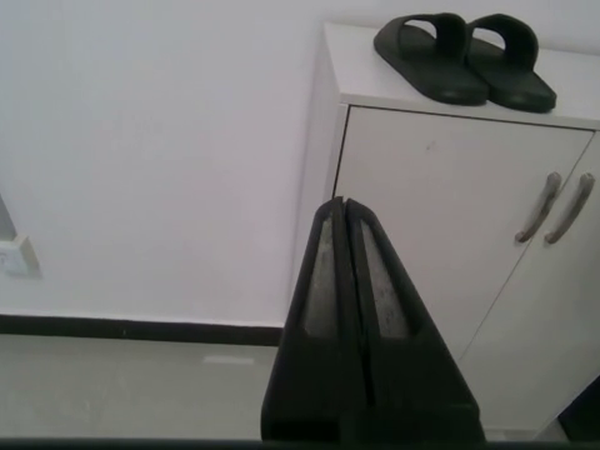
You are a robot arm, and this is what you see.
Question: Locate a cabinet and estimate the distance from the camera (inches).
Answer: [438, 213], 19.6 in

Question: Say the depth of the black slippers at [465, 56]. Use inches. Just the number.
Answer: 19.5

